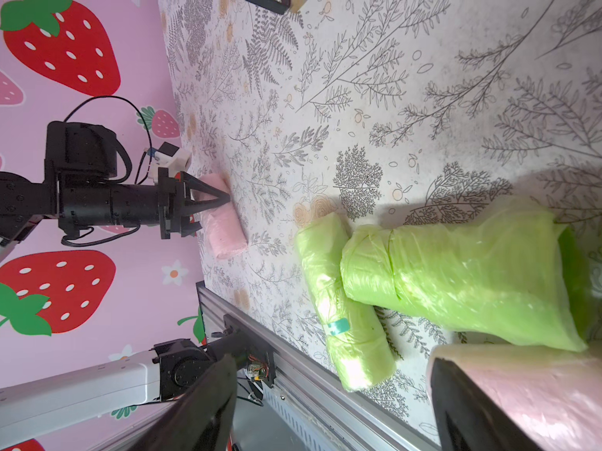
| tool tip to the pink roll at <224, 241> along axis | 12.3 inches |
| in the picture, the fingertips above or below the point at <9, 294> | below |
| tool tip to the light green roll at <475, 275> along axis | 1.7 inches |
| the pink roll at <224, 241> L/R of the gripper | left |
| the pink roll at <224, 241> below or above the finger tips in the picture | above |
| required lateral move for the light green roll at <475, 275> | right |
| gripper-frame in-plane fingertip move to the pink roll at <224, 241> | 7.0 inches to the left and 4.7 inches down |
